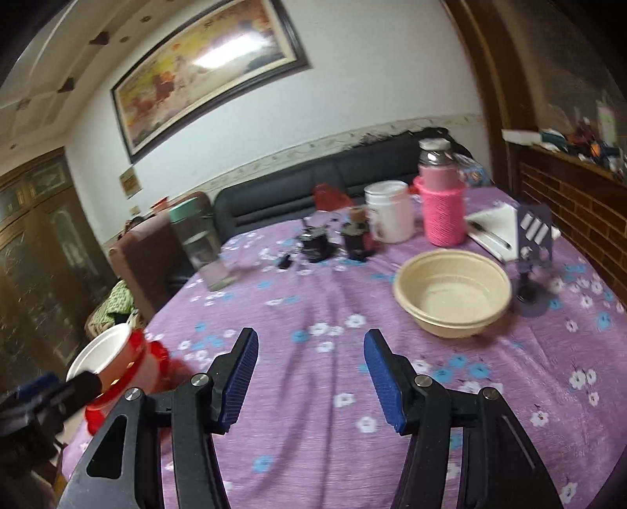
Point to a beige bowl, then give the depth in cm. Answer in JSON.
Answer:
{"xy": [451, 294], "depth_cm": 28.8}

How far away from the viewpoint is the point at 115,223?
225.0cm

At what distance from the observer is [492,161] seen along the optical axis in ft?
3.757

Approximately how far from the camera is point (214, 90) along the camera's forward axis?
138.1 cm

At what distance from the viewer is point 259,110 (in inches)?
57.87

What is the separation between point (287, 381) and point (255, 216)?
149.1cm

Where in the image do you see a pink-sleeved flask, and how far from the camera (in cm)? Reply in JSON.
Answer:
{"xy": [443, 204], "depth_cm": 34.0}

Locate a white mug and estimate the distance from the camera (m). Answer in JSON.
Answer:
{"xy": [390, 212], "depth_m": 0.421}

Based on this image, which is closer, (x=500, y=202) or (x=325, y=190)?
(x=500, y=202)

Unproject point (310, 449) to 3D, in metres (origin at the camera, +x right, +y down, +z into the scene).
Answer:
(0.000, 0.169, 0.180)

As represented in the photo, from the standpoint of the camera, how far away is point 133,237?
1.146m

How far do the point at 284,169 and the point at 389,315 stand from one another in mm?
1540

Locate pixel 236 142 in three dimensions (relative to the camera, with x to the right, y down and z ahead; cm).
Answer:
(-57.3, -99.2, 162.8)

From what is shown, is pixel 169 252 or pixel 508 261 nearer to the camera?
pixel 508 261

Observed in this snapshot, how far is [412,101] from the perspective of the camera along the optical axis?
1267 millimetres

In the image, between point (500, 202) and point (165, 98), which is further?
point (165, 98)

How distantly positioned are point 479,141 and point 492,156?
0.262 m

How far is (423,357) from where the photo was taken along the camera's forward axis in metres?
0.230

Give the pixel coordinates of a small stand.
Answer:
(533, 251)

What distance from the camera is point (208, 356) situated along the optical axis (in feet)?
1.097

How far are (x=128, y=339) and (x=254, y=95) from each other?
5.983 feet
